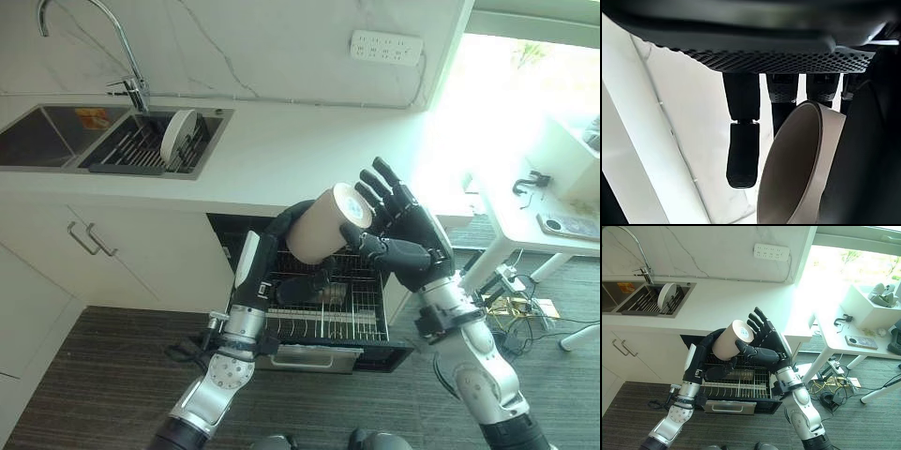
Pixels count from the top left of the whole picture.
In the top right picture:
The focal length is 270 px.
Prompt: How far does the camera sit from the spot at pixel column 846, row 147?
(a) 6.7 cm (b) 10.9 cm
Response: (a)

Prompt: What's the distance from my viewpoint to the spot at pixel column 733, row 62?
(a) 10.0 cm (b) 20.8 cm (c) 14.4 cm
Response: (a)

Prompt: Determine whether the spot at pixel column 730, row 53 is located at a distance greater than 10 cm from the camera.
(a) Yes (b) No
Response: (b)

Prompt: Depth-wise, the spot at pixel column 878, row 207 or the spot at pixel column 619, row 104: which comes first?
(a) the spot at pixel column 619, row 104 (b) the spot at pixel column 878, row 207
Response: (b)

